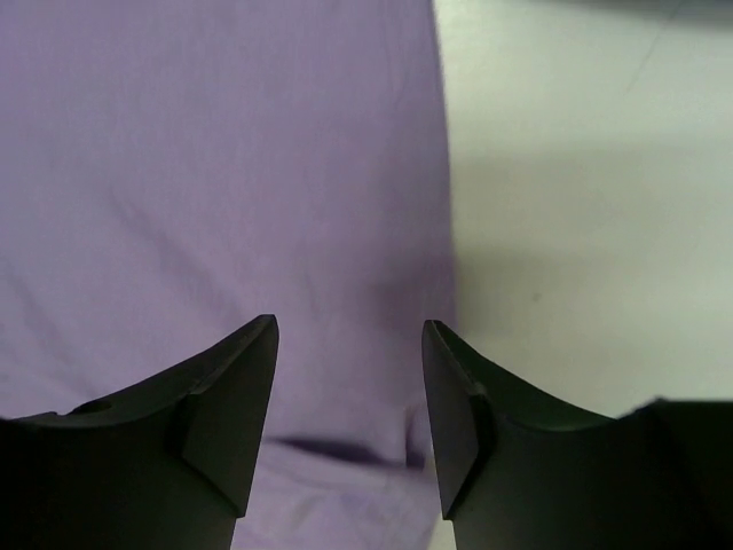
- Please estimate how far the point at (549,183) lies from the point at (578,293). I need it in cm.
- 5.6 cm
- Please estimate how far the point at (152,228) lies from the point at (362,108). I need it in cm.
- 12.8 cm
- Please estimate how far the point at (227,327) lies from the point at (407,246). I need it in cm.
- 11.2 cm
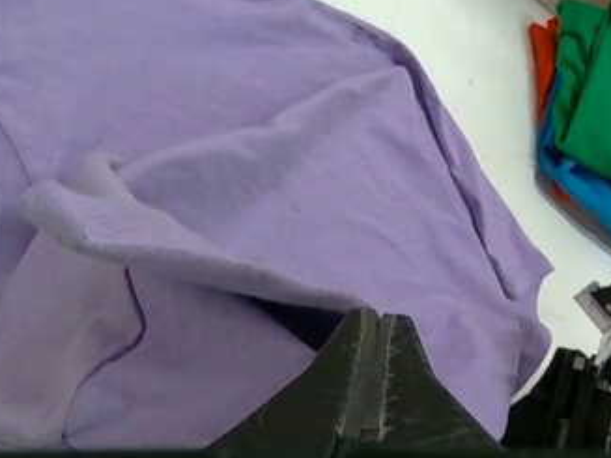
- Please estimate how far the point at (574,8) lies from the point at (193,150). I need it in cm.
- 53.5 cm
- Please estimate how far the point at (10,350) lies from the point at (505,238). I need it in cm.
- 44.2 cm
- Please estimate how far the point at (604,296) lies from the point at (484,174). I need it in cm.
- 17.5 cm
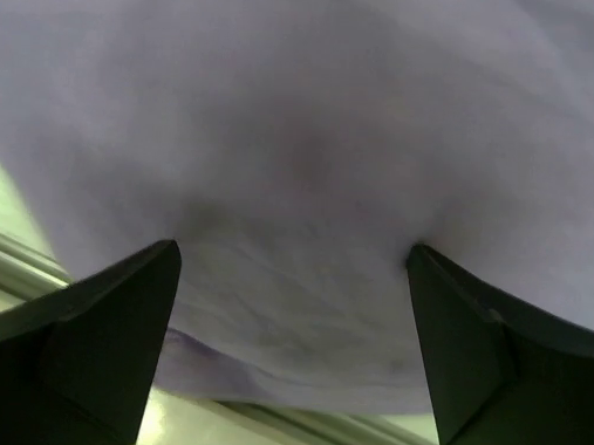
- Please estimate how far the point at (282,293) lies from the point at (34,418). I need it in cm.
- 9.6 cm
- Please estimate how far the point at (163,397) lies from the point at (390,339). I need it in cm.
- 10.4 cm
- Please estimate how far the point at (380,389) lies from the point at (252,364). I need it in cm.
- 5.1 cm
